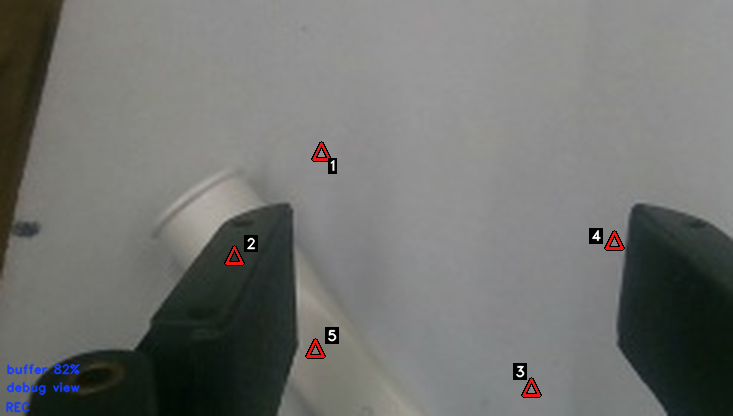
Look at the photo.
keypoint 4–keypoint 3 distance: 4.7 cm
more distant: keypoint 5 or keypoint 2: keypoint 5
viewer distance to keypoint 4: 18.0 cm
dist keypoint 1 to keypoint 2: 9.1 cm
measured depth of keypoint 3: 17.3 cm
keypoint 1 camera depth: 17.5 cm
